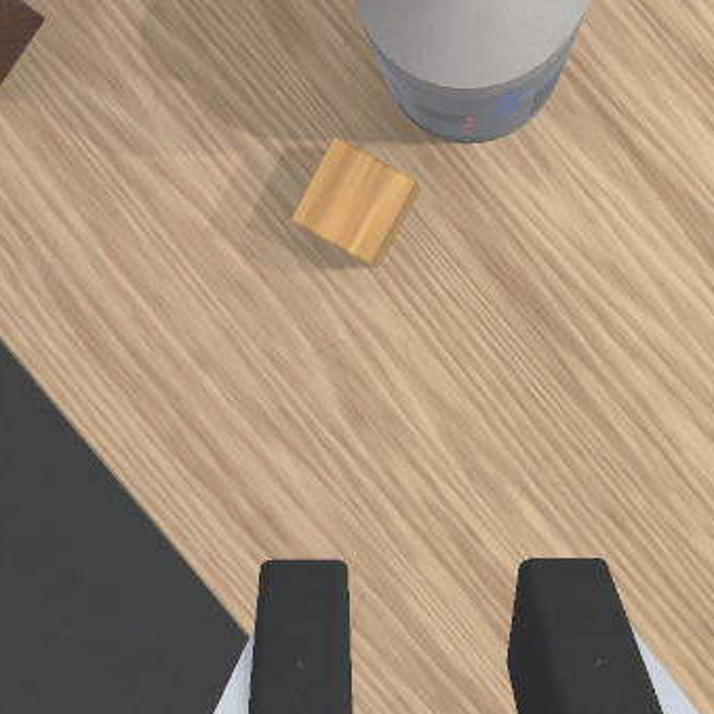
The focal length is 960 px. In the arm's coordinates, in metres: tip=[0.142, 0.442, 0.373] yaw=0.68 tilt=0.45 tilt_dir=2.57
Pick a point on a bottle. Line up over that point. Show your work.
Bottle: pixel (472, 20)
Spot straight below the gripper: (462, 375)
Gap right in the picture ≈ 0.003 m
Gap up in the picture ≈ 0.101 m
Picture right, in the arm's axes = (cos(yaw), sin(yaw)) = (cos(0.68), sin(0.68)) = (0.778, 0.629)
Picture up, in the arm's axes = (-sin(yaw), cos(yaw)) = (-0.629, 0.778)
Move = gap right × picture right + gap up × picture up = 0.003 × (0.778, 0.629) + 0.101 × (-0.629, 0.778) = (-0.061, 0.080) m
New position = tip + move = (0.142, 0.442) + (-0.061, 0.080) = (0.081, 0.522) m
Length of the move = √((-0.061)² + 0.080²) = 0.101 m
Lined up before the move (within 0.02 m)? 0.101 ≥ 0.02, so no
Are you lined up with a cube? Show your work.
Cube: pixel (357, 203)
Spot straight below the gripper: (462, 375)
Gap right in the picture ≈ -0.037 m
Gap up in the picture ≈ 0.064 m
Picture right, in the arm's axes = (cos(yaw), sin(yaw)) = (cos(0.68), sin(0.68)) = (0.778, 0.629)
Picture up, in the arm's axes = (-sin(yaw), cos(yaw)) = (-0.629, 0.778)
Move = gap right × picture right + gap up × picture up = -0.037 × (0.778, 0.629) + 0.064 × (-0.629, 0.778) = (-0.069, 0.027) m
New position = tip + move = (0.142, 0.442) + (-0.069, 0.027) = (0.073, 0.469) m
Length of the move = √((-0.069)² + 0.027²) = 0.074 m
Lined up (within 0.02 m)? 0.074 ≥ 0.02, so no
